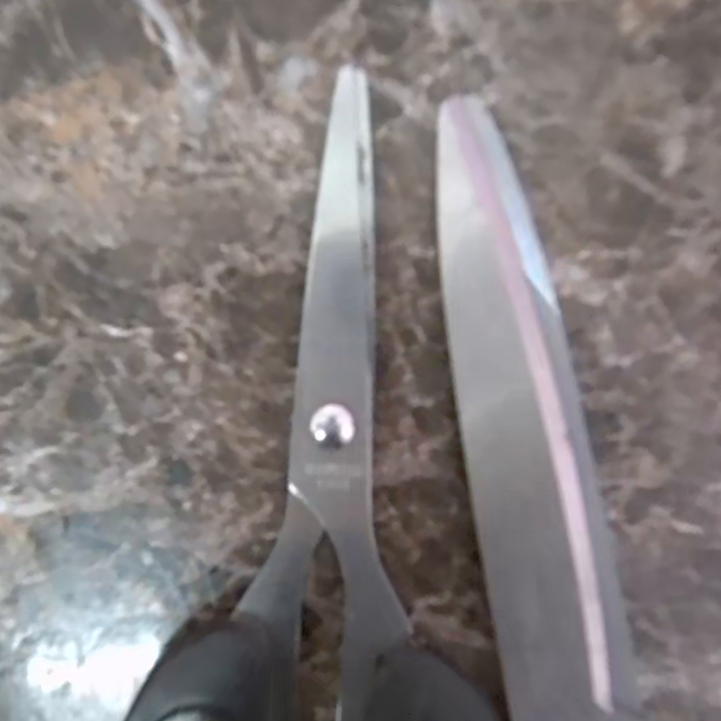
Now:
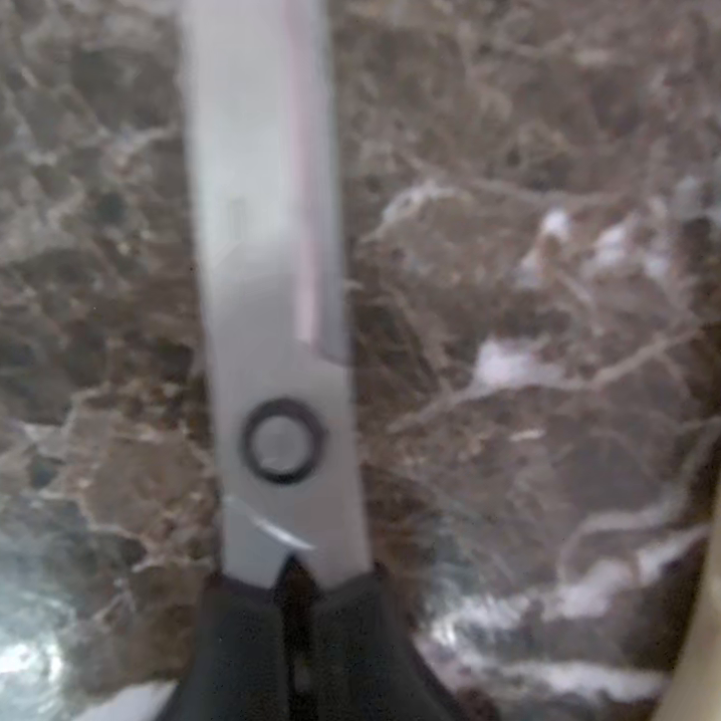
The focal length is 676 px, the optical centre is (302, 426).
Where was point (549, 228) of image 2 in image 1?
out of view
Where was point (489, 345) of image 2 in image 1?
out of view
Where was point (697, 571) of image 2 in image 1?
out of view
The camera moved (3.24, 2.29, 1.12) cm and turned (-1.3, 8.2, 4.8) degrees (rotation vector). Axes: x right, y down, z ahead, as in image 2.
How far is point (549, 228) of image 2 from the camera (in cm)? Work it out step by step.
Match in image 1: out of view, so can't triangulate
Estimated depth ≈ 8.4 cm
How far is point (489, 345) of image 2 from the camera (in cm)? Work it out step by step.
Match in image 1: out of view, so can't triangulate
Estimated depth ≈ 8.7 cm
